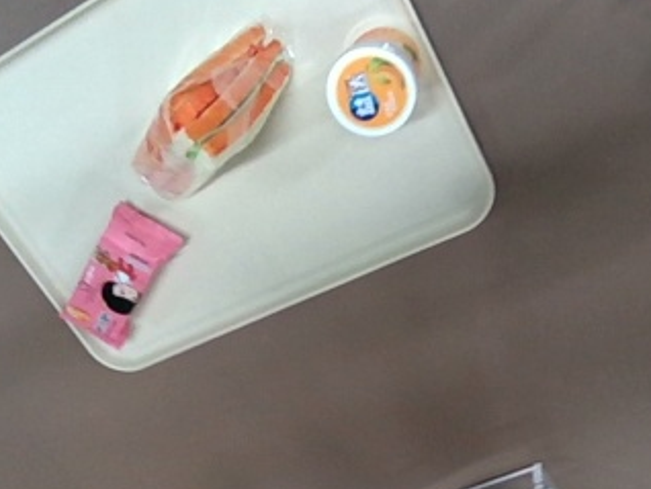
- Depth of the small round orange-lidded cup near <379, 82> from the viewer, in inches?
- The depth is 19.0 in.
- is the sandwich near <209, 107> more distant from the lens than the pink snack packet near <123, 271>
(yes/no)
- no
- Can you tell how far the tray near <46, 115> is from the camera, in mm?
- Depth: 619 mm.
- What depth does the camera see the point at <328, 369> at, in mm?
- 673 mm, roughly.
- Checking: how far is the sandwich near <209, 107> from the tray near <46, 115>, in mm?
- I'd say 188 mm.
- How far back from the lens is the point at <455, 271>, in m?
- The depth is 0.616 m.
